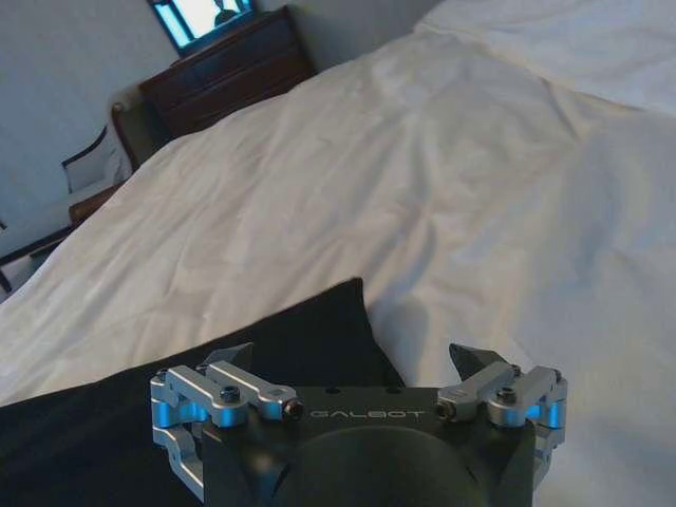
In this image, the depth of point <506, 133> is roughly 50.7 centimeters.
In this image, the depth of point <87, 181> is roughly 357.5 centimeters.
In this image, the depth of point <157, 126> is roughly 319.3 centimeters.
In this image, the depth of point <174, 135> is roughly 302.7 centimeters.
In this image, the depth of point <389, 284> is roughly 38.7 centimeters.
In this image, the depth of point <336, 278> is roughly 42.5 centimeters.
